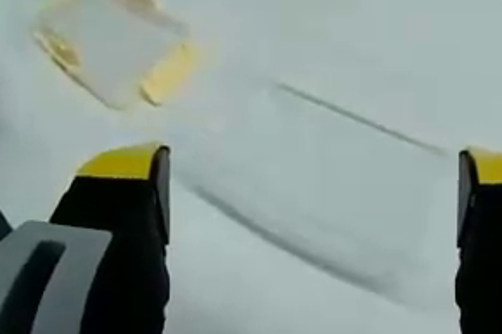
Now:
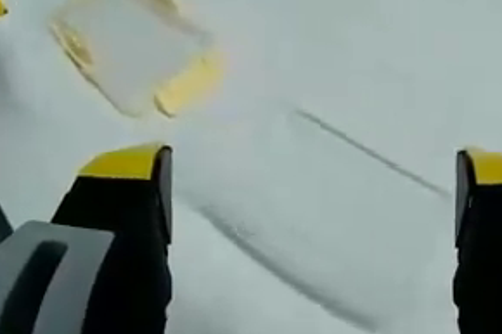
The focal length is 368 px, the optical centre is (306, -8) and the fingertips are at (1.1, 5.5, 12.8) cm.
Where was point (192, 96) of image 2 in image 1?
[175, 83]
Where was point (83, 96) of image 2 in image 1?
[71, 96]
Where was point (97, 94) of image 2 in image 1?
[84, 92]
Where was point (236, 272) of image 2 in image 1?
[234, 247]
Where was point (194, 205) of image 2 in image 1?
[189, 185]
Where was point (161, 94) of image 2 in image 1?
[146, 85]
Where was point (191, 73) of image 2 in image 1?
[171, 62]
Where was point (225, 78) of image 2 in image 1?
[206, 64]
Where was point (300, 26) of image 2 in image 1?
[274, 9]
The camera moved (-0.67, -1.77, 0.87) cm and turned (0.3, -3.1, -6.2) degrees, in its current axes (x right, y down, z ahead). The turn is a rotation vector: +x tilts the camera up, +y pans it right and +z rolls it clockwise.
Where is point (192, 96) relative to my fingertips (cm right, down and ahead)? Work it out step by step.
Match in image 1: (175, 83)
Lens distortion: large, but it mostly cancels out here
Corrected for the turn = (175, 83) rotated by (-0.3, 3.1, 6.2) degrees = (188, 70)
Parallax in y = 70 - 96 = -26 px
Pixels from centre = 70 - (-8) = 78 px
Depth = (focal length * move down - pixels from centre * move ahead) / parallax = (368 * (-1.77) - 78 * 0.87) / (-26) = (-651.36 - 67.86) / (-26) = -719.22 / (-26) = 27.7 cm
Right of the camera: about -9.2 cm
Down from the camera: about 8.3 cm
From the fingertips = (right, down, depth) - fingertips = (-9.2, 8.3, 27.7) - (1.1, 5.5, 12.8) = (-10.3, 2.8, 14.9) cm
Between the fingers? no
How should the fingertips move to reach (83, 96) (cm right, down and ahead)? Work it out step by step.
Match in image 1: (71, 96)
Lens distortion: too large to triangulate
Depth: about 25.2 cm
Right of the camera: about -18.2 cm
Down from the camera: about 8.5 cm
From the fingertips = (right, down, depth) - fingertips = (-18.2, 8.5, 25.2) - (1.1, 5.5, 12.8) = (-19.3, 3.0, 12.4) cm
Between the fingers? no
